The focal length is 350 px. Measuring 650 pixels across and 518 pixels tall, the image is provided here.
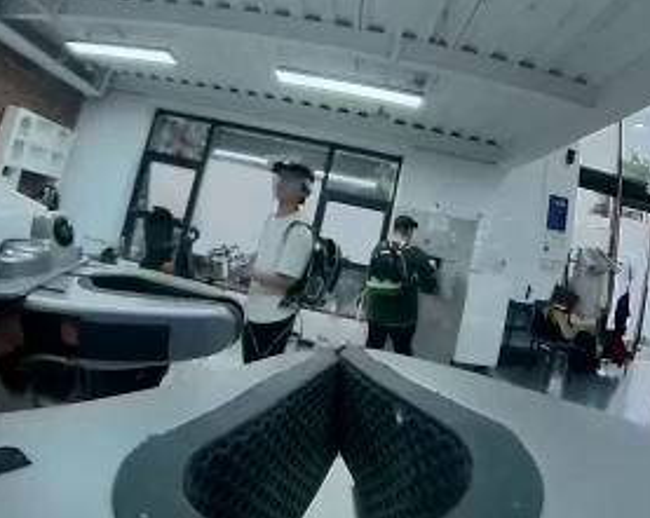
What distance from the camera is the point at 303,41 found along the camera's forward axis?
2364mm

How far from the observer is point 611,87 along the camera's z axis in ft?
6.854

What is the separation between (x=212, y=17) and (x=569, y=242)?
197.35 inches

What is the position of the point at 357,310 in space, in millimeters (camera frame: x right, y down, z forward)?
(424, 677, 4690)

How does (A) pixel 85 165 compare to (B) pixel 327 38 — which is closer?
(B) pixel 327 38

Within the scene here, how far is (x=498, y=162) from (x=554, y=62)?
7.185 feet

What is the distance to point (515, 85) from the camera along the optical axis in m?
2.304

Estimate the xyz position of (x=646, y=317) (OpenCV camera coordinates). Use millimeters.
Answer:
(4754, 1119, 4309)

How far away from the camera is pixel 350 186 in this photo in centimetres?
460.0

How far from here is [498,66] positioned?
7.538ft

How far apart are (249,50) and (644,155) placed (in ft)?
19.451

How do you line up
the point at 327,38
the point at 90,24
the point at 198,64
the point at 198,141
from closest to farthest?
the point at 327,38
the point at 90,24
the point at 198,64
the point at 198,141

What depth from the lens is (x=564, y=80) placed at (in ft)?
7.452

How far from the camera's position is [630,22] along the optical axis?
143.9 centimetres

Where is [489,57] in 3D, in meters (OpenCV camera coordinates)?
(1.289, -1.520, 2.296)

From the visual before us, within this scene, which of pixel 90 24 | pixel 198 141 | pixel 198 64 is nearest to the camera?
pixel 90 24

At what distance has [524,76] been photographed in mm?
2291

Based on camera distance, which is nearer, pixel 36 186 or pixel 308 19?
pixel 308 19

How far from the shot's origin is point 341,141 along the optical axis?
4458 millimetres

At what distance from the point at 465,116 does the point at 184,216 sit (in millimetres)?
3782

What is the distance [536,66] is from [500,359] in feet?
11.148

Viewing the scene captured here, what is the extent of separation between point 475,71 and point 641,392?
4.126 m

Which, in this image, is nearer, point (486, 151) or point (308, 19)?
point (308, 19)
